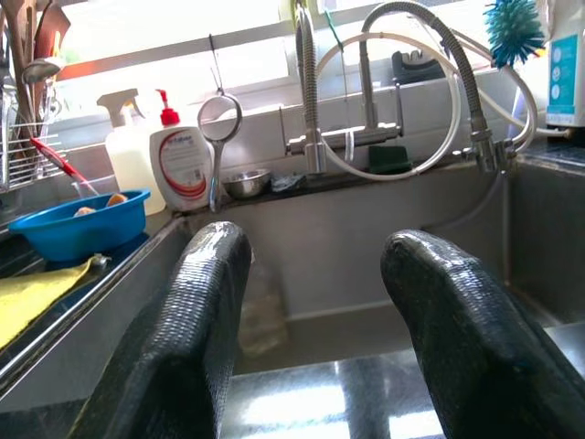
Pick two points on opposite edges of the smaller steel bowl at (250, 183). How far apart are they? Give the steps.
Real size: about 7.4 cm
Edges: (226, 189), (270, 180)
Size in the image = sqrt((270 - 226)^2 + (189 - 180)^2) = 45 px
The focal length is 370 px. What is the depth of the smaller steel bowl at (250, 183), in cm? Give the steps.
Depth = focal length * real size / size in the image = 370 * 7.4 / 45 = 60.8 cm
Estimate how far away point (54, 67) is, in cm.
51.1
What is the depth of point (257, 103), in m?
0.701
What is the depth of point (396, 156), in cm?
62.0
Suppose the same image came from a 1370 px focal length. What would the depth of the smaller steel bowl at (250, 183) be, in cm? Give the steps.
Depth = focal length * real size / size in the image = 1370 * 7.4 / 45 = 225.3 cm
